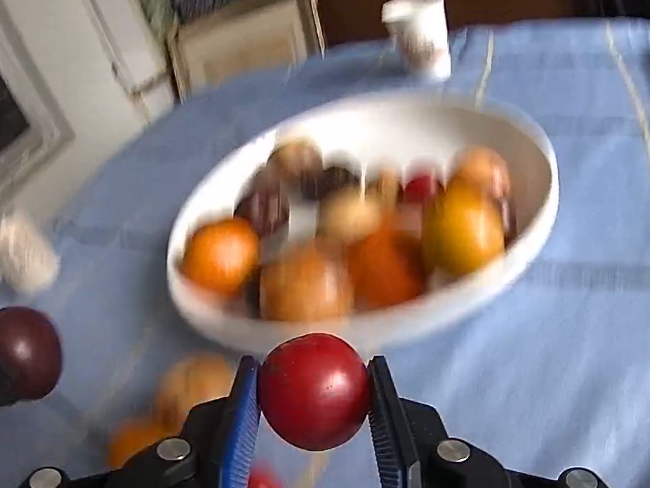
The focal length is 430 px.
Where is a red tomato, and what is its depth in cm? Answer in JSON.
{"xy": [314, 394], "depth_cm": 10.5}
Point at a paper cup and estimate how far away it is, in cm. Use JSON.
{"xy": [415, 23], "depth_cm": 40.9}
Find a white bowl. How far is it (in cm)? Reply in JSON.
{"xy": [408, 130], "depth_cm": 34.0}
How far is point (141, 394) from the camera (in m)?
0.245
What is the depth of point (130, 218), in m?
0.437
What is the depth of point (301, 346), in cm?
11.4
